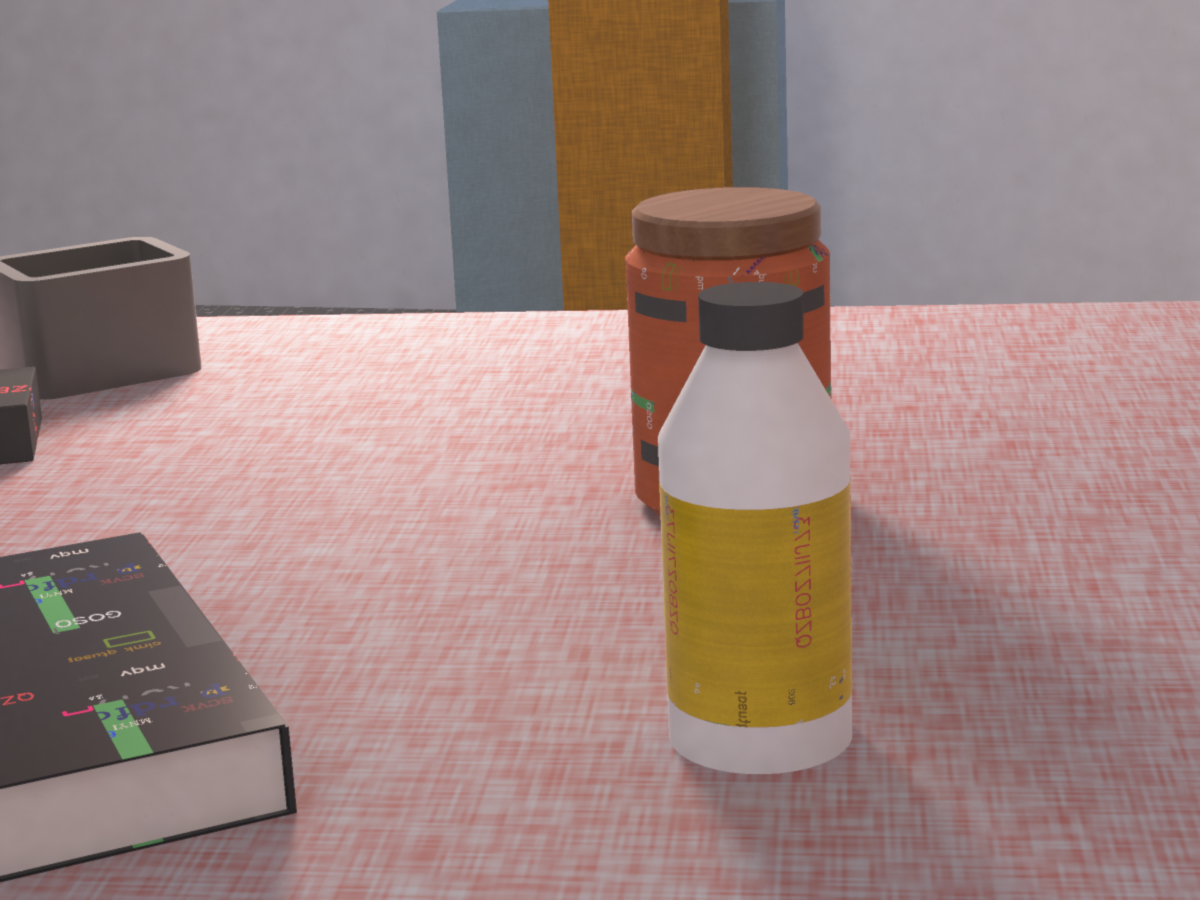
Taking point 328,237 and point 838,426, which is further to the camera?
point 328,237

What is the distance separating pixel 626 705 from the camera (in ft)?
2.18

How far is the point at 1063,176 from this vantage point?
13.062 ft

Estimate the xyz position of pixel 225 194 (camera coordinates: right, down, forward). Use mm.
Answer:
(-793, -541, 4427)

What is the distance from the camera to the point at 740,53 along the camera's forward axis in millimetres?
3260

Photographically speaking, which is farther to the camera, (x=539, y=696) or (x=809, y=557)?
(x=539, y=696)

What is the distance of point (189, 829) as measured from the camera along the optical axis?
23.32 inches

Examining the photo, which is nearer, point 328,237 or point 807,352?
point 807,352

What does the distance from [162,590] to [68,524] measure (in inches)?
6.87

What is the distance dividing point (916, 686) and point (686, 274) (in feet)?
0.65

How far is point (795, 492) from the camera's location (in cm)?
58.9

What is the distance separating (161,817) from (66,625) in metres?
0.11

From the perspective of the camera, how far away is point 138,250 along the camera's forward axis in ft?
3.67

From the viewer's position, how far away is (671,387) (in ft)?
2.64

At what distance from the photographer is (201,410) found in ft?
3.33

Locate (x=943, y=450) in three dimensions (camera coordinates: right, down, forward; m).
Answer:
(0.148, 0.000, 0.903)

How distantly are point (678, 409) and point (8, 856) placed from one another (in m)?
0.22

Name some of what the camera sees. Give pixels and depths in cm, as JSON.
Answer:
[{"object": "bottle", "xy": [756, 544], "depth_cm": 59.2}]
